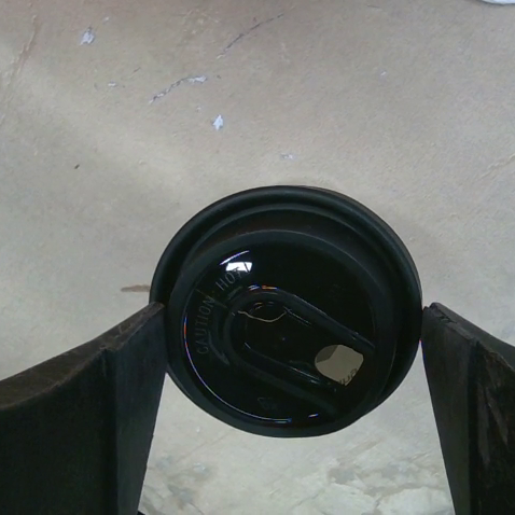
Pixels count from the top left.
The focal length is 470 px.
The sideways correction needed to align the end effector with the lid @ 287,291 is 0.1 in left.
